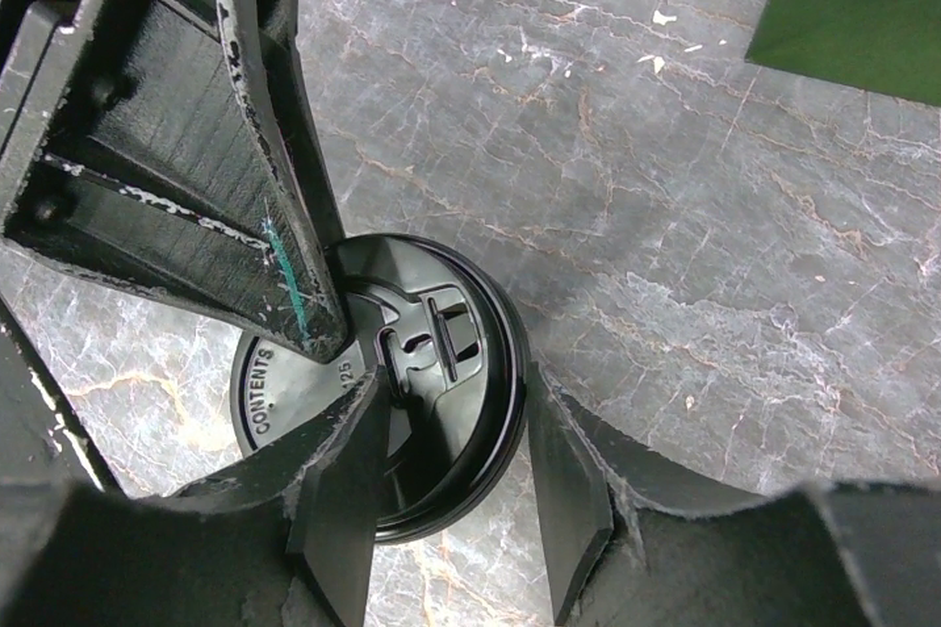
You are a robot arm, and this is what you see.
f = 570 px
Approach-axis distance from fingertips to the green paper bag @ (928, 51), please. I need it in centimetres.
approx. 13.8 centimeters
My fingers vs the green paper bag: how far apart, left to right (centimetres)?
right: 18.3 centimeters
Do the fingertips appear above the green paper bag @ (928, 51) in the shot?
no
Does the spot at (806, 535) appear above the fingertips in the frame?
no
